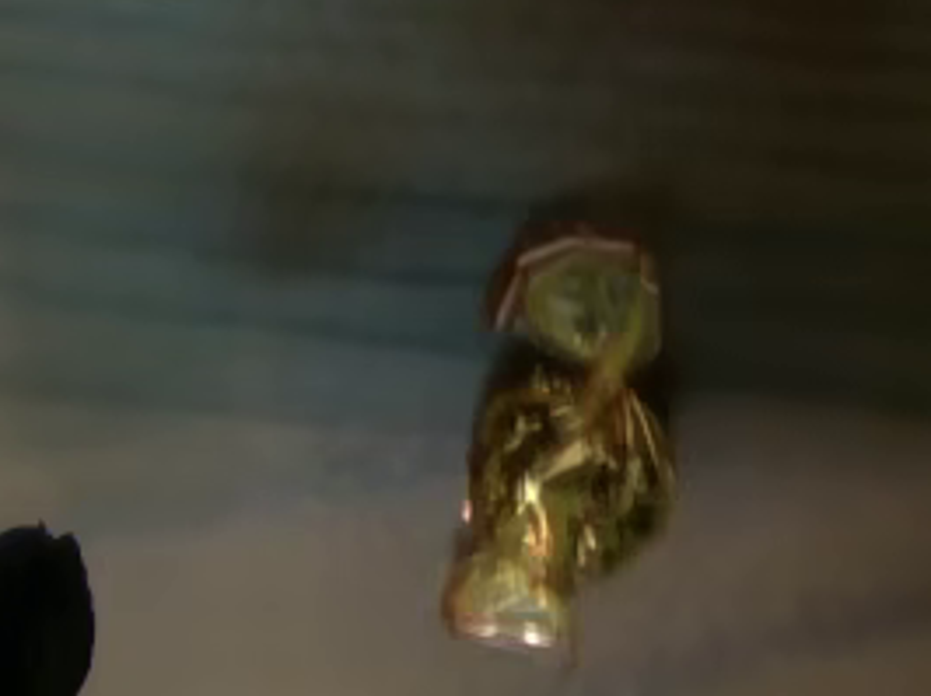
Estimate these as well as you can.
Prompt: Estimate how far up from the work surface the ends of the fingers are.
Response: The drop is 2.9 cm.

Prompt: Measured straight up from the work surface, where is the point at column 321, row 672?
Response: It's 0.0 cm up.

